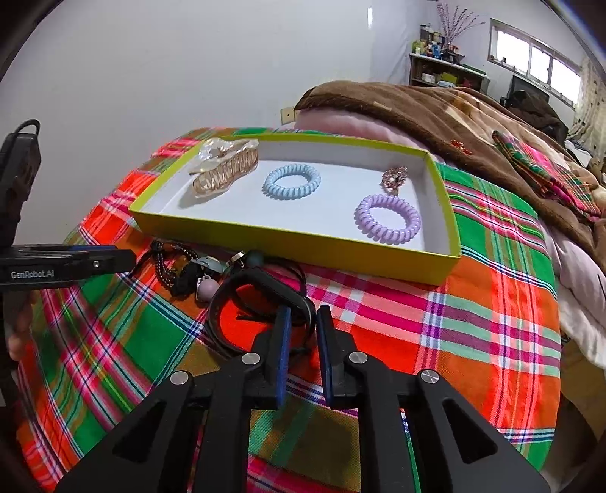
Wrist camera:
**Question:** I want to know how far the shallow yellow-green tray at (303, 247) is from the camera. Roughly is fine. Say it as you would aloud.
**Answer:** fifteen centimetres

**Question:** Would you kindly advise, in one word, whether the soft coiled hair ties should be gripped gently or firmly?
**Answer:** Gently

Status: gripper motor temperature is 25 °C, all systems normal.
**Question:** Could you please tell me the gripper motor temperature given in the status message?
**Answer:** The gripper motor temperature is 25 °C.

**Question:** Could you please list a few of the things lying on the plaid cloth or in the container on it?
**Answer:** Shallow box, coiled hair ties, black cable

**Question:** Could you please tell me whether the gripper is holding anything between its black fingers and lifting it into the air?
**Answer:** No, the gripper isn't lifting anything.

